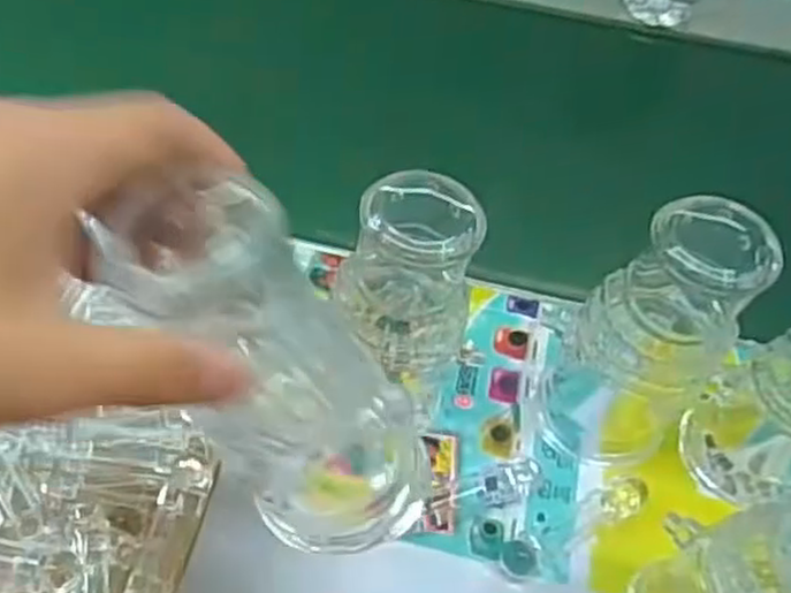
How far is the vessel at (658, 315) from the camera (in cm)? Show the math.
Endpoints: (749, 209), (558, 450)
True size ~ 16.0 cm
Size in pixels = sqrt((749 - 558)**2 + (450 - 209)**2) = 308 px
Focal length ~ 860 px
Distance from the camera = focal length * true size / size in pixels = 860 * 16.0 / 308 = 44.7 cm
